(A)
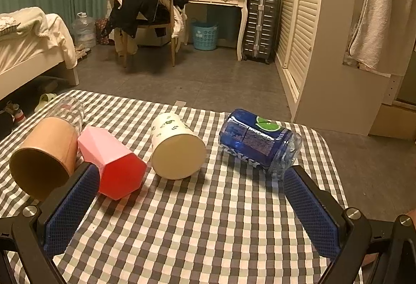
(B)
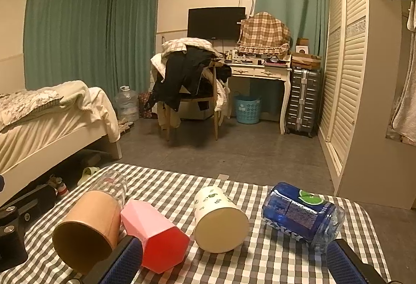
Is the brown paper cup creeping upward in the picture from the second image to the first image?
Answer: yes
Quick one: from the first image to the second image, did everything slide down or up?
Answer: down
